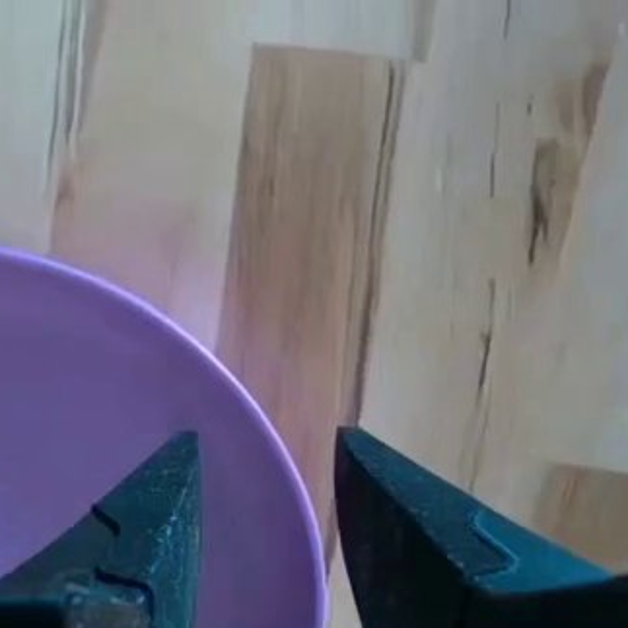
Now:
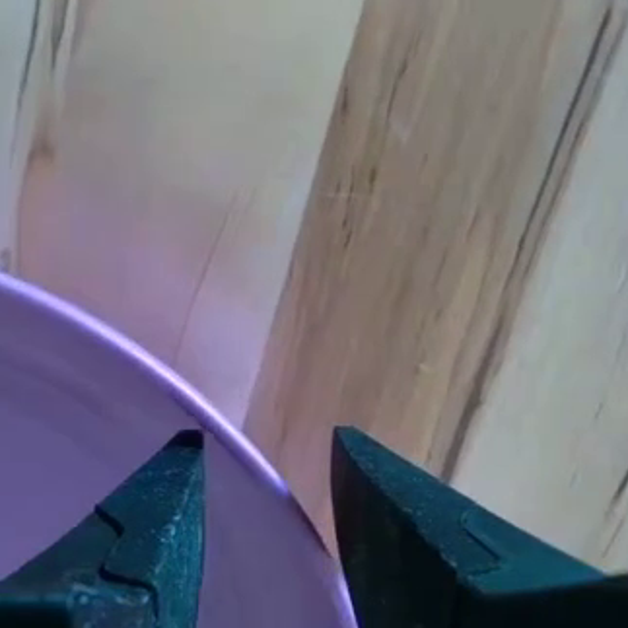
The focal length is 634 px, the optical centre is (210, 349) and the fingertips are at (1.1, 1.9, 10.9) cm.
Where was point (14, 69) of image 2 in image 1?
[44, 139]
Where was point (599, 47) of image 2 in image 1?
[392, 94]
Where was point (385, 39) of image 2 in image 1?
[264, 108]
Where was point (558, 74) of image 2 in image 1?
[371, 113]
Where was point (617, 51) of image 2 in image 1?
[403, 95]
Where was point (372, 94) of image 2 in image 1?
[262, 140]
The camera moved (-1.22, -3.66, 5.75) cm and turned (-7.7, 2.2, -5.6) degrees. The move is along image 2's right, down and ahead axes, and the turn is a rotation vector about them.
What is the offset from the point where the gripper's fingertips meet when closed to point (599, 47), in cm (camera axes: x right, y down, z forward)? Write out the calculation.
Match in image 1: (392, 94)
Lens distortion: small
Corrected for the turn = (392, 94) rotated by (7.7, -2.2, 5.6) degrees = (406, 12)
Disparity in x = 406 - 599 = -193 px
Pixels from centre = 406 - 210 = 196 px
Depth = (focal length · move right - pixels from centre · move ahead) / disparity = (634 · (-1.22) - 196 · 5.75) / (-193) = (-773.48 - 1127) / (-193) = -1900.48 / (-193) = 9.8 cm
Right of the camera = (x - centre x) · depth / focal length = (599 - 210) · 9.8 / 634 = 6.0 cm
Down from the camera = (y - centre y) · depth / focal length = (47 - 349) · 9.8 / 634 = -4.7 cm
Offset = (right, down, depth) - fingertips = (6.0, -4.7, 9.8) - (1.1, 1.9, 10.9) = (4.9, -6.6, -1.1) cm
Is that point where the fingertips would close? no
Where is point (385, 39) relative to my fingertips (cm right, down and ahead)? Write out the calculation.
Match in image 1: (264, 108)
Lens distortion: small
Corrected for the turn = (264, 108) rotated by (7.7, -2.2, 5.6) degrees = (271, 12)
Disparity in x = 271 - 385 = -114 px
Pixels from centre = 271 - 210 = 61 px
Depth = (focal length · move right - pixels from centre · move ahead) / disparity = (634 · (-1.22) - 61 · 5.75) / (-114) = (-773.48 - 350.75) / (-114) = -1124.23 / (-114) = 9.9 cm
Right of the camera = (x - centre x) · depth / focal length = (385 - 210) · 9.9 / 634 = 2.7 cm
Down from the camera = (y - centre y) · depth / focal length = (39 - 349) · 9.9 / 634 = -4.8 cm
Offset = (right, down, depth) - fingertips = (2.7, -4.8, 9.9) - (1.1, 1.9, 10.9) = (1.6, -6.7, -1.0) cm
Is that point where the fingertips would close? no
